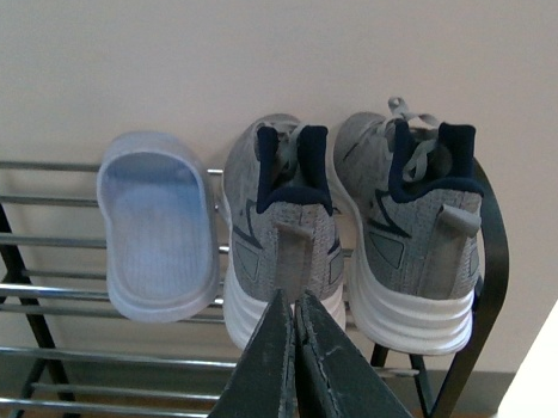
Prompt: Determine the distance from the spot at x=533, y=86 to the spot at x=232, y=68.
(1) 52.7 cm
(2) 28.8 cm
(3) 15.8 cm
Response: 2

Prompt: Does the spot at x=363, y=296 lie farther from the camera than the spot at x=280, y=259?
(1) No
(2) Yes
Response: 2

Prompt: Order the spot at x=232, y=68 and the spot at x=172, y=260 by distance to the camera: which is closest?
(1) the spot at x=232, y=68
(2) the spot at x=172, y=260
Response: 2

Prompt: depth of the spot at x=331, y=20
(1) 4.3 cm
(2) 41.5 cm
(3) 19.5 cm
(4) 9.1 cm
Response: 2

